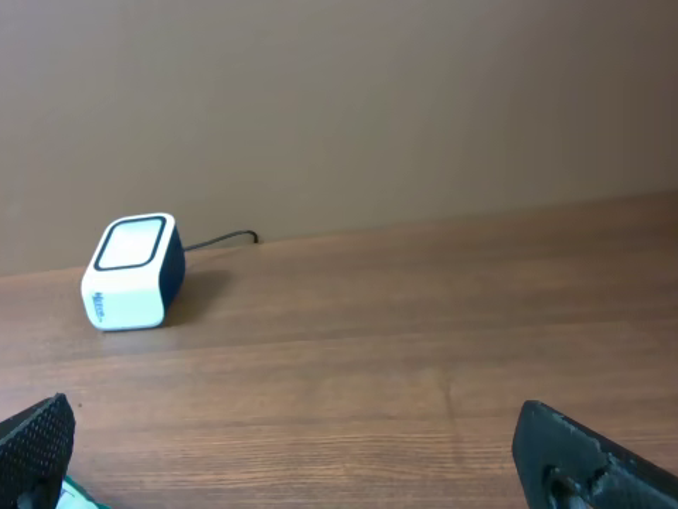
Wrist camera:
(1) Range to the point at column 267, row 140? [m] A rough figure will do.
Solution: 0.58 m or so.
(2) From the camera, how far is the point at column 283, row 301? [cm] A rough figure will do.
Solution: 49 cm.
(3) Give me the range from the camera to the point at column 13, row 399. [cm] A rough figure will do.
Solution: 39 cm or so.
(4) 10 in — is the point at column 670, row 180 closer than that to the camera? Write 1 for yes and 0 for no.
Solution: 0
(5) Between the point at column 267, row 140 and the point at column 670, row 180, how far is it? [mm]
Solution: Estimated: 510 mm.
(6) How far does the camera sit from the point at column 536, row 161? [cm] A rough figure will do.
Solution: 60 cm or so.
